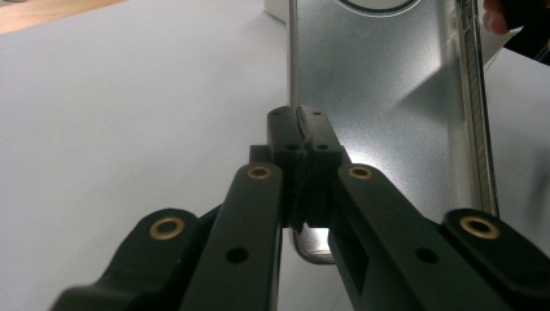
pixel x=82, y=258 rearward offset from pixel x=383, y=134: 2.2 inches
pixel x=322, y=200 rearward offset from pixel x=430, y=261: 1.3 inches
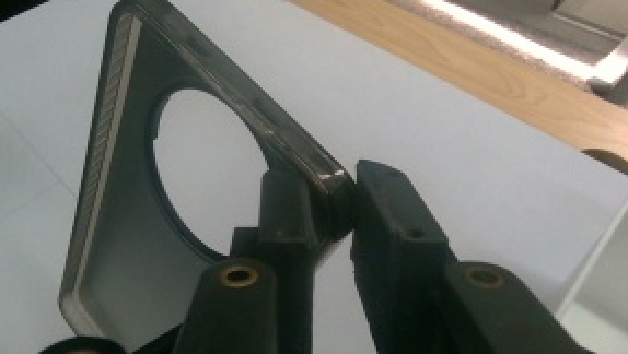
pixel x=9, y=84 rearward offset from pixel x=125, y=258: 10.1 inches
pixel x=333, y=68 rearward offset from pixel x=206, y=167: 3.0 inches
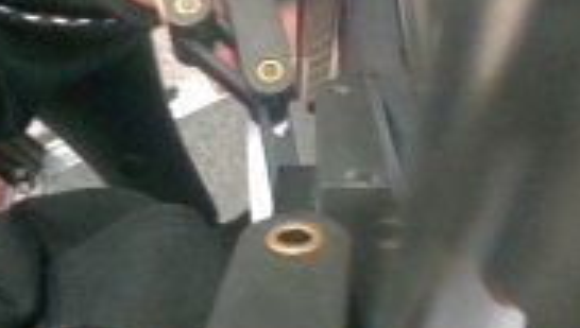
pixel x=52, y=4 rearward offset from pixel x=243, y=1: 5.0 inches
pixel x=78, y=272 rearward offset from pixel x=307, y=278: 9.9 inches
